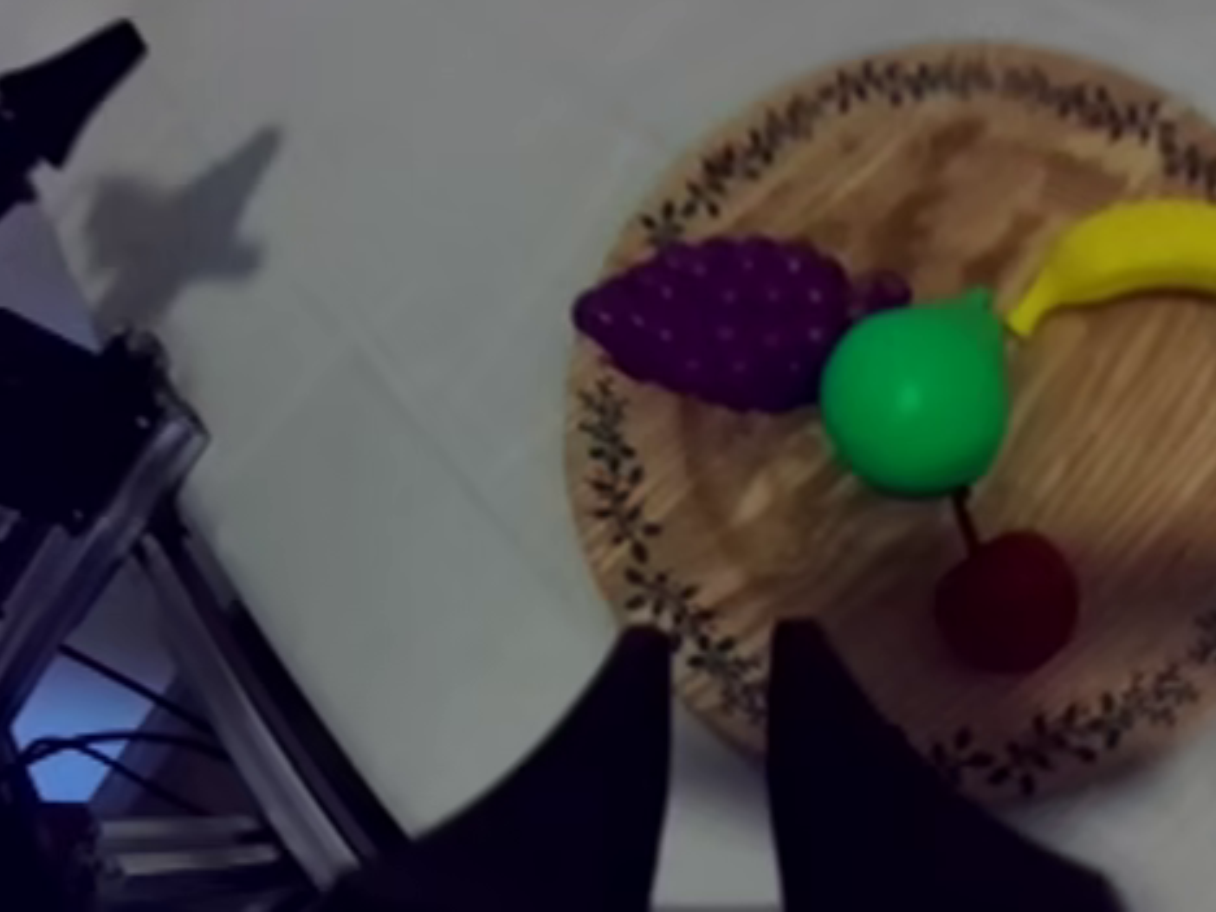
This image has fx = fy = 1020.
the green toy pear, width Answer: 5.9 centimetres
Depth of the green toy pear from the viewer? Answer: 31.7 centimetres
